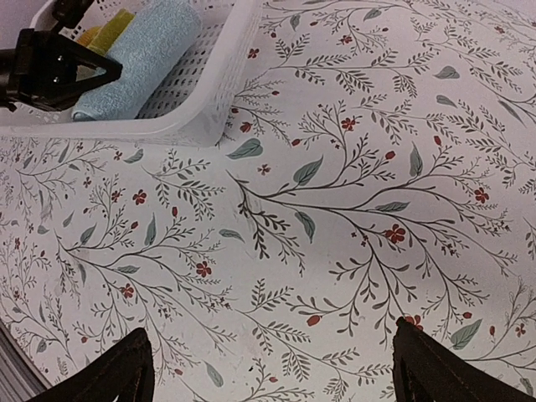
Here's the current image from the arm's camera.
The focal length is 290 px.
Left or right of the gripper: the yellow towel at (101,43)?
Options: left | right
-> left
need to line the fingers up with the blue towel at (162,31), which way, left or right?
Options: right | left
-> left
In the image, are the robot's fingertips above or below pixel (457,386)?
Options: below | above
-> above
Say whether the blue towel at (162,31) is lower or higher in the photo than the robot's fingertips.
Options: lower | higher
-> higher
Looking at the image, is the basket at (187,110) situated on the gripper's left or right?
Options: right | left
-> left
